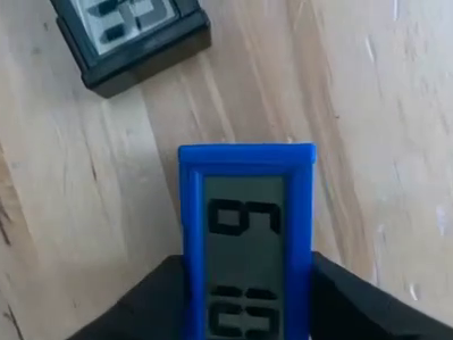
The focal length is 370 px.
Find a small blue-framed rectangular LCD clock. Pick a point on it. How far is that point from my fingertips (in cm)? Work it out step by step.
Where the fingertips would meet: pixel (251, 266), depth ≈ 10.9 cm
Small blue-framed rectangular LCD clock: pixel (246, 182), depth ≈ 9.0 cm
Ahead = object depth - fingertip depth = 9.0 - 10.9 = -1.9 cm
Right of the fingertips ≈ -0.3 cm
Down from the fingertips ≈ -2.4 cm
Straight-line distance = √(ahead² + right² + down²) = √((-1.9)² + (-0.3)² + (-2.4)²) = 3.1 cm
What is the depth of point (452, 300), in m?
0.107
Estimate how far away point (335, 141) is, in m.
0.100
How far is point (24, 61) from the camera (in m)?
0.095
